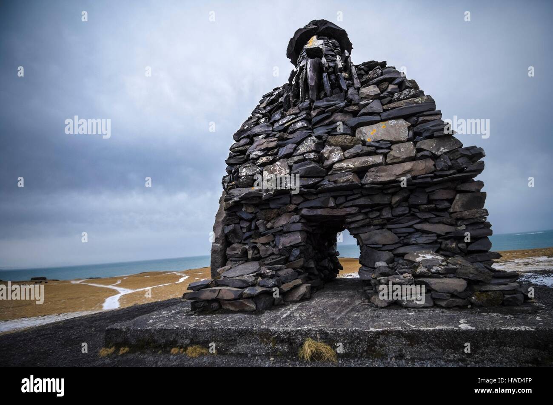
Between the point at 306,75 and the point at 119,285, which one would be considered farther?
the point at 119,285

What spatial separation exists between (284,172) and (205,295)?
375cm

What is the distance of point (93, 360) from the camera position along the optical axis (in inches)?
178

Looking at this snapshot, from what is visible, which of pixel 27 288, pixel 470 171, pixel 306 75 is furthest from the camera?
pixel 27 288

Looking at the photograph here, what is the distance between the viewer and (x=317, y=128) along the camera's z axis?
6.59m

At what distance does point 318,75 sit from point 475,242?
614 centimetres

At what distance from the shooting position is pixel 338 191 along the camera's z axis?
19.9 ft

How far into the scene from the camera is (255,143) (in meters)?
7.38

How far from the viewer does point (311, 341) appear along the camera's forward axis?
3666 mm

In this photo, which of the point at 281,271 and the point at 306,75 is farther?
the point at 306,75

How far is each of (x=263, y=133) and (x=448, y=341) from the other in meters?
6.66

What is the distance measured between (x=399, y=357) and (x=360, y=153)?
440 centimetres

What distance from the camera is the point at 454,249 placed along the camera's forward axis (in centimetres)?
501

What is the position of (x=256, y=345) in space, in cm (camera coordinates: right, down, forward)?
(-34, 249, 394)

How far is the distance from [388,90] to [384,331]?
5.89 meters

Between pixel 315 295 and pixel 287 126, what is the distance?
5074 mm

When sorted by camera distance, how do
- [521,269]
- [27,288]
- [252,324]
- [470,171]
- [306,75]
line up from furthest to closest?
[27,288] → [521,269] → [306,75] → [470,171] → [252,324]

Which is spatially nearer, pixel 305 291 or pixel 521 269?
pixel 305 291

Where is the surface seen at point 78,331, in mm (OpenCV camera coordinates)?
(-5764, 3752, 6578)

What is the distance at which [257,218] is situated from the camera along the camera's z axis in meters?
6.83

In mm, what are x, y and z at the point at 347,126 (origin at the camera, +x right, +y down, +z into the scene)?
(1992, -2128, 6316)

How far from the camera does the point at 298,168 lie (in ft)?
20.5

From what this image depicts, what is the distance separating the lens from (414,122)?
18.9 ft
